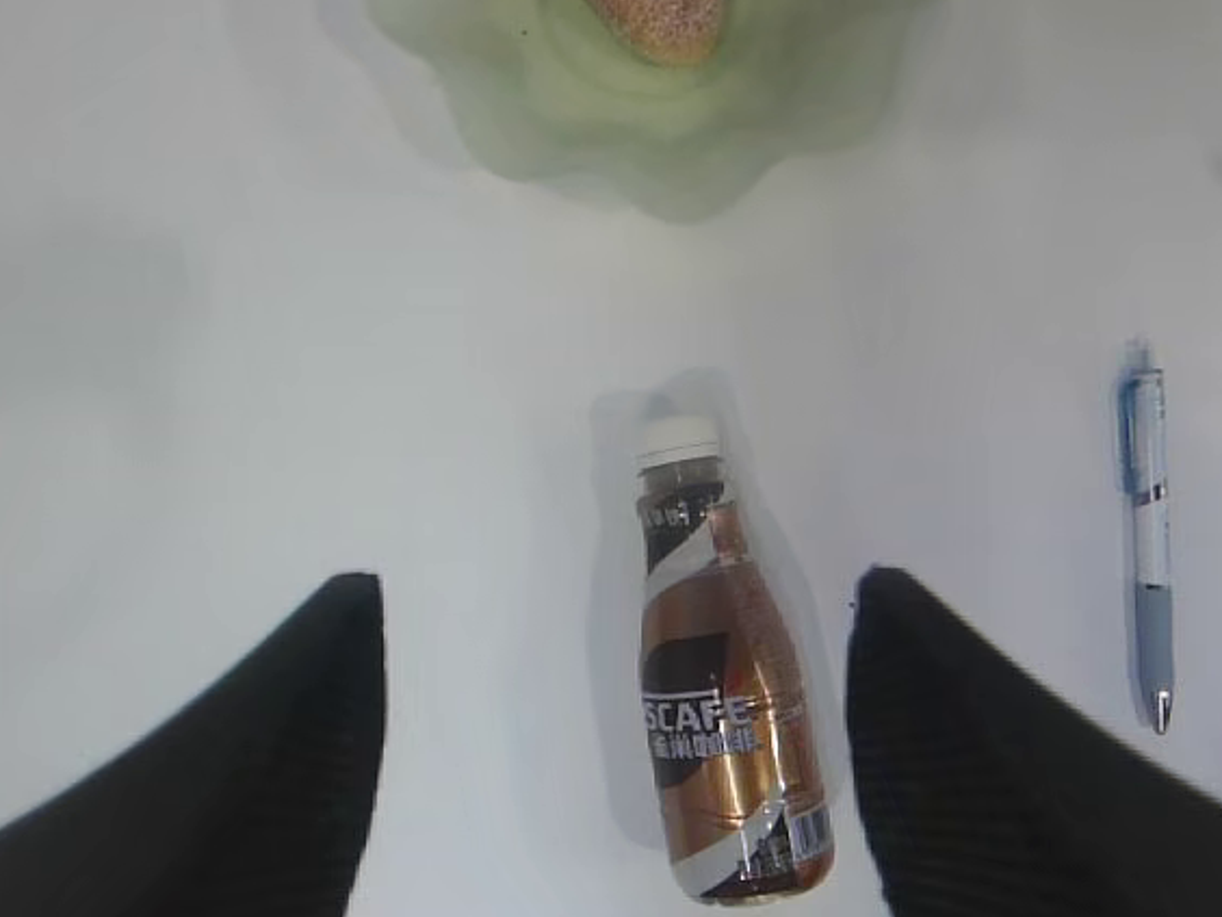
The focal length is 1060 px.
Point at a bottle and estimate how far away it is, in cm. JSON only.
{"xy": [733, 748], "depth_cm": 35.6}
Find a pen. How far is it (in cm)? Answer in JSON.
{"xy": [1142, 395], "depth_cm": 42.0}
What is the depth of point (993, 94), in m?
0.45
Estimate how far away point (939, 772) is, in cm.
9.4
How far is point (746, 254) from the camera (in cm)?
43.8
